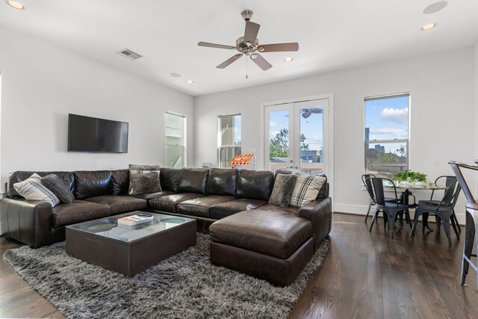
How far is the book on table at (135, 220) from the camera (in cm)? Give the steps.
Edge pixels: (117, 223), (153, 216)
True span ≈ 40.3 cm
Span in the image = sqrt((153 - 117)^2 + (223 - 216)^2) = 37 px
Focal length ≈ 230 px
Distance = focal length * true span / span in the image = 230 * 40.3 / 37 = 250.5 cm
